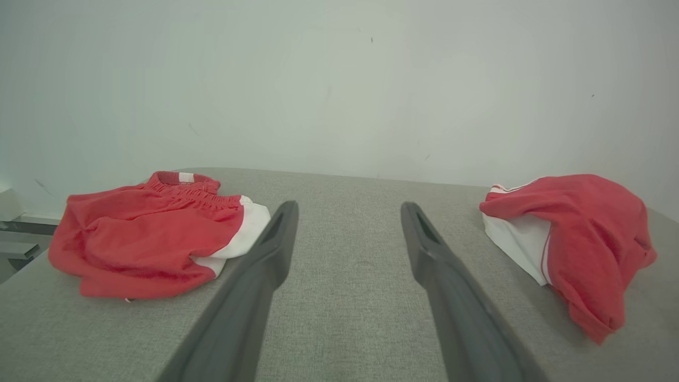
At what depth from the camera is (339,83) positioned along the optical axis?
577mm

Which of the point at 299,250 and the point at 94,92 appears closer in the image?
the point at 299,250

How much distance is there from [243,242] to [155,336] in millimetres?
105

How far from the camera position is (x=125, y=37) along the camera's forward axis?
0.521 m

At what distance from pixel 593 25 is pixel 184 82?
93.6 cm

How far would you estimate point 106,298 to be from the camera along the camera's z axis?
217 mm

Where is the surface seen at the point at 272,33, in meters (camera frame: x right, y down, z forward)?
(-0.143, -0.355, 0.530)

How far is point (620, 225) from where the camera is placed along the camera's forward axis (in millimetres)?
224

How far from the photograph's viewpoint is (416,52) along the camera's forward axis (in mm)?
554

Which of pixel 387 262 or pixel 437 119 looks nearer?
pixel 387 262

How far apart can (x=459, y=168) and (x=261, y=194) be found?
53.2 centimetres

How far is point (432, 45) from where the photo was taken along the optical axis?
0.548 meters

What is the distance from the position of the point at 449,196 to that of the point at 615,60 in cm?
58.4

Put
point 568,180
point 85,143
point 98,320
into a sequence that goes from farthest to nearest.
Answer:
1. point 85,143
2. point 568,180
3. point 98,320

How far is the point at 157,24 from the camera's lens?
0.513 meters

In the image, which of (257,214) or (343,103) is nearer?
(257,214)

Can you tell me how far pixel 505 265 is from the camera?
0.289 meters

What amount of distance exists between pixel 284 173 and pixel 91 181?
607 mm

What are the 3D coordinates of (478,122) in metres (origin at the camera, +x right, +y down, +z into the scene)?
(0.342, -0.194, 0.623)

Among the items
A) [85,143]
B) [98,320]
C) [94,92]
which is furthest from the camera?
[85,143]

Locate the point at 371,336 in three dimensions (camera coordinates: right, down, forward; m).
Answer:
(0.026, 0.113, 0.208)

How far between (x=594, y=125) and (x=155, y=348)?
973 millimetres

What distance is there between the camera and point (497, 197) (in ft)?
1.090
